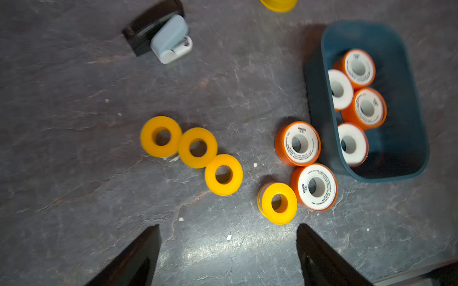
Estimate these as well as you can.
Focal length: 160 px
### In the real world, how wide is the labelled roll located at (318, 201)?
About 7.6cm.

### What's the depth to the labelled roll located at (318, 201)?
About 26.0cm.

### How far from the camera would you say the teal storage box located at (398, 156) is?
About 28.7cm.

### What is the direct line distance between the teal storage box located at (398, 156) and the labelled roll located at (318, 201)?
About 17.3cm.

